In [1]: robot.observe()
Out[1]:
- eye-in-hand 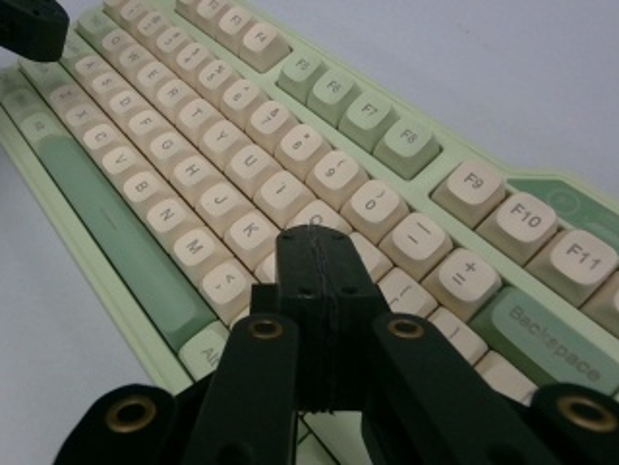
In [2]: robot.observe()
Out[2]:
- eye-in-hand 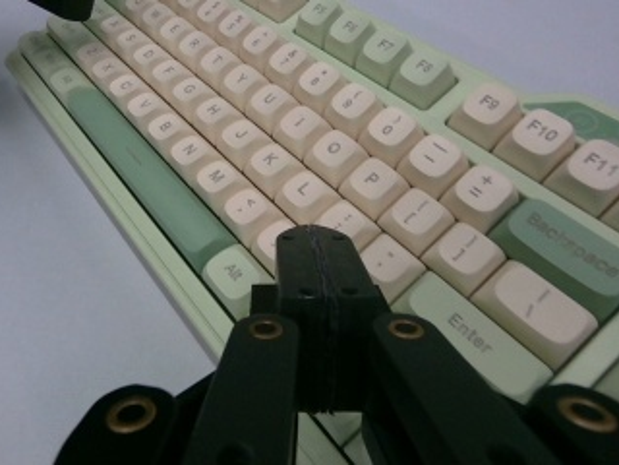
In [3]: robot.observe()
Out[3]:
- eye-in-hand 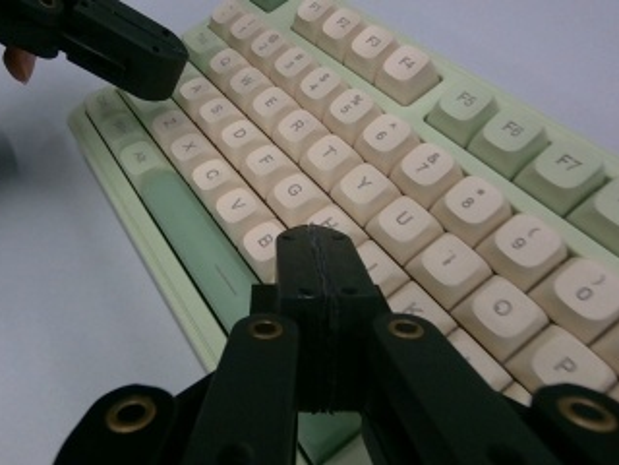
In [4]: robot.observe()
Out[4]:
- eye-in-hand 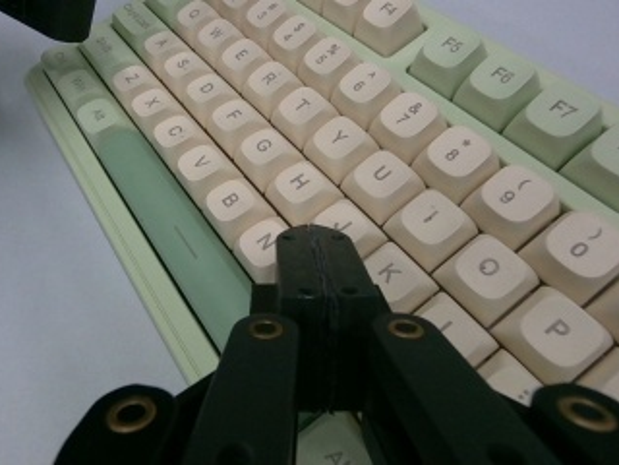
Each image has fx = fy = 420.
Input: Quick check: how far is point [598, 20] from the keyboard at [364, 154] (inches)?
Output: 5.4
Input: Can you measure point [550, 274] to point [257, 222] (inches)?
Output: 2.9
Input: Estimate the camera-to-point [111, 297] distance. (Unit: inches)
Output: 5.7
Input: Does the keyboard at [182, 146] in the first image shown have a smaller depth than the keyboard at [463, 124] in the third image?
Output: no
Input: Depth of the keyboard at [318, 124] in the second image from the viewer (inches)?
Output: 6.3
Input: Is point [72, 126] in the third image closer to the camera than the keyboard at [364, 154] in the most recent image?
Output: no
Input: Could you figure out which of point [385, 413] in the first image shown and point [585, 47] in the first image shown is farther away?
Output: point [585, 47] in the first image shown
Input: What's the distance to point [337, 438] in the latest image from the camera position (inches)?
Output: 3.3
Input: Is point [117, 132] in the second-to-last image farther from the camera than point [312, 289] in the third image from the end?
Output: yes
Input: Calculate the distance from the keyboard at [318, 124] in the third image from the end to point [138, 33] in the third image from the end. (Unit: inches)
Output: 4.6
